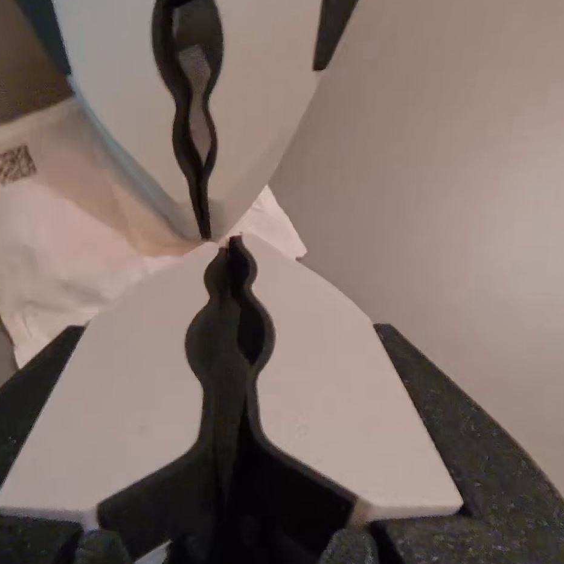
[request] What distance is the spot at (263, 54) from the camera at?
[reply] 4.3 inches
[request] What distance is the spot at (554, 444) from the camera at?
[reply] 5.3 inches
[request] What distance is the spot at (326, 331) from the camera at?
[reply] 3.7 inches
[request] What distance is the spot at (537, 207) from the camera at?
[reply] 6.0 inches
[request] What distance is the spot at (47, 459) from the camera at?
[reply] 2.6 inches
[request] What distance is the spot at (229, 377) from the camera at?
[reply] 5.5 inches
